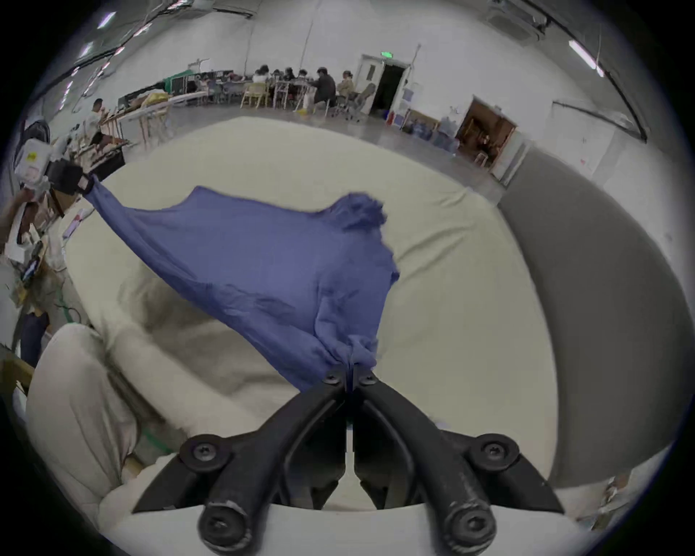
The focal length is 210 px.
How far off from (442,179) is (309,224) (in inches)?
37.47

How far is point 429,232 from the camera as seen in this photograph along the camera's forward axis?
583 millimetres

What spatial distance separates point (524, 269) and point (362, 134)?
148.27 inches

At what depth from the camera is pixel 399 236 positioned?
1.733ft

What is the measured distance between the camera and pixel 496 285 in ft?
1.70

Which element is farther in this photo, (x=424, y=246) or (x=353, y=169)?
(x=353, y=169)

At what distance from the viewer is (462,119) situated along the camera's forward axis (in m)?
4.28

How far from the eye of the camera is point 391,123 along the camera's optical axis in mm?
4975

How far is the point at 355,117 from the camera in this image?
4.23m

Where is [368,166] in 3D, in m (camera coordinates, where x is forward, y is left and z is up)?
(0.809, -0.091, 0.485)

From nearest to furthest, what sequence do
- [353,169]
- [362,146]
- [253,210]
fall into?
[253,210], [353,169], [362,146]

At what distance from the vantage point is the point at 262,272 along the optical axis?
330 millimetres

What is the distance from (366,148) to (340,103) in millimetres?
4502

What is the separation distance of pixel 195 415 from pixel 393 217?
64.3 centimetres

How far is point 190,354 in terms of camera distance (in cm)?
24.0

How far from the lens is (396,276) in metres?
0.43

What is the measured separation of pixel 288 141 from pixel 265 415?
106.7cm

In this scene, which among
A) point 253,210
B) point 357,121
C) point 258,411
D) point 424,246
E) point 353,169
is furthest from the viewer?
point 357,121

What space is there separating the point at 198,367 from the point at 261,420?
12.1 centimetres

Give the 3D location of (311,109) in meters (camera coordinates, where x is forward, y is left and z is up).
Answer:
(3.564, 0.796, 3.775)

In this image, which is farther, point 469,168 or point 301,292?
point 469,168

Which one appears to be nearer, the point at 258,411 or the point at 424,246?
the point at 258,411

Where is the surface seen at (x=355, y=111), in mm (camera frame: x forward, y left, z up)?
(3911, -200, 4022)
